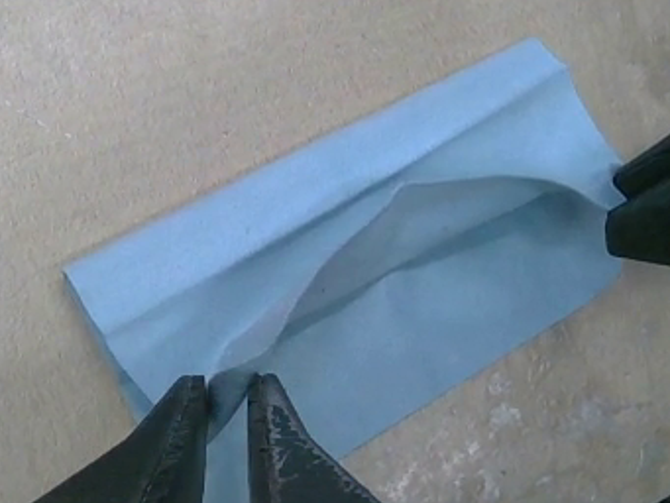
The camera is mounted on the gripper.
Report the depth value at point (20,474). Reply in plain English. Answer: Roughly 15.3 cm.
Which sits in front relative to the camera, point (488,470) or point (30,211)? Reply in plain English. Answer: Point (30,211) is nearer.
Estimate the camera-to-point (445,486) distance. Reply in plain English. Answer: Roughly 18.6 cm.
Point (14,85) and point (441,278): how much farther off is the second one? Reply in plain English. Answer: It's 2.8 cm deeper.
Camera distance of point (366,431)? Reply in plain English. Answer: It's roughly 18.1 cm from the lens.
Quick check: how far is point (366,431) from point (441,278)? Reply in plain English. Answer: They're about 4.2 cm apart.
